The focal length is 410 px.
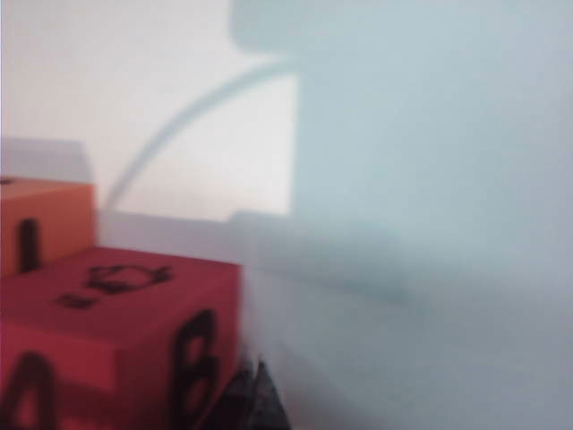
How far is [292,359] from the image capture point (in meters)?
0.120

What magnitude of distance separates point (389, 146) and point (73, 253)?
0.311 feet

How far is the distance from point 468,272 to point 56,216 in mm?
110

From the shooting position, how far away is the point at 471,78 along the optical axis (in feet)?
0.304

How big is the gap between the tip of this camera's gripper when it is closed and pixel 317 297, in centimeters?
2.8

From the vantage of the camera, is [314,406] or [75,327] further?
[314,406]

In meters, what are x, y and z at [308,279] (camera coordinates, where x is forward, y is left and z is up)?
(0.114, -0.005, -0.018)

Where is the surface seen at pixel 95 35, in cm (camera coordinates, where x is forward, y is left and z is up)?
(11.9, 5.7, 5.2)

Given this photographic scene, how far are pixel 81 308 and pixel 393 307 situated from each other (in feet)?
0.246

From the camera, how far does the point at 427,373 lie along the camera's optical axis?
0.358 feet

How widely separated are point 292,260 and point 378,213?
2.7 cm

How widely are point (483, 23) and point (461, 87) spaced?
0.045 feet

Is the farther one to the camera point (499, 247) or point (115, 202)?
point (115, 202)

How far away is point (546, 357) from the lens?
3.93 inches

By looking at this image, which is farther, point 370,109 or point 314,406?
point 314,406

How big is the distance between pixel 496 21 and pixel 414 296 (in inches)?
2.64

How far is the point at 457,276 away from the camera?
0.335ft

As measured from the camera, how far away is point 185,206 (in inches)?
4.74

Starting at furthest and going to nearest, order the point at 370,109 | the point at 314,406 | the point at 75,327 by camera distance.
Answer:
the point at 314,406
the point at 370,109
the point at 75,327

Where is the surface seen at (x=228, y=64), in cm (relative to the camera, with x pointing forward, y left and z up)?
(10.9, 1.7, 4.0)

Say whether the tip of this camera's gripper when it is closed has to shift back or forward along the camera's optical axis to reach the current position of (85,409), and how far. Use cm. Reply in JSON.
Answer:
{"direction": "back", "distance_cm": 1.8}

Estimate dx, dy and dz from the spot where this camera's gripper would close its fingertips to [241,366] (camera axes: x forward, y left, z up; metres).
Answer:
(0.029, 0.007, -0.010)

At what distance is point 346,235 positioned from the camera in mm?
108

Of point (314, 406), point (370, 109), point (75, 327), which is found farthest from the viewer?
point (314, 406)

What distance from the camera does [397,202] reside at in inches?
4.04

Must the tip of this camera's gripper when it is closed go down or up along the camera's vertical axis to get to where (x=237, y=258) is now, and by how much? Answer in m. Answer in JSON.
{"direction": "up", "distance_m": 0.024}

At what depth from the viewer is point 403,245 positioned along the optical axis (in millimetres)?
104
